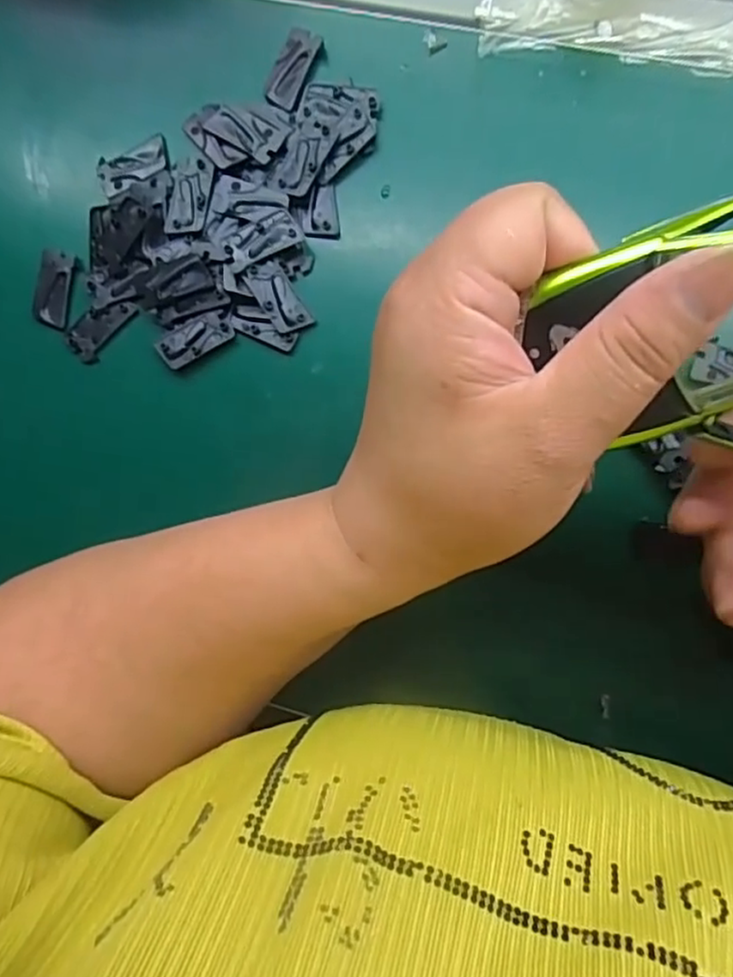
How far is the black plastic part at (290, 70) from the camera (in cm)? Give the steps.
Edges: (310, 31), (275, 106)
Real size ≈ 3.6 cm
Size in the image = √((310 - 275)² + (106 - 31)²) = 83 px
Focal length ≈ 680 px
Distance from the camera = focal length · real size / size in the image = 680 · 3.6 / 83 = 29.5 cm
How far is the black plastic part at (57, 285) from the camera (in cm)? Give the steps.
Edges: (63, 253), (45, 325)
Real size ≈ 3.4 cm
Size in the image = √((63 - 45)² + (325 - 253)²) = 74 px
Distance from the camera = focal length · real size / size in the image = 680 · 3.4 / 74 = 31.2 cm
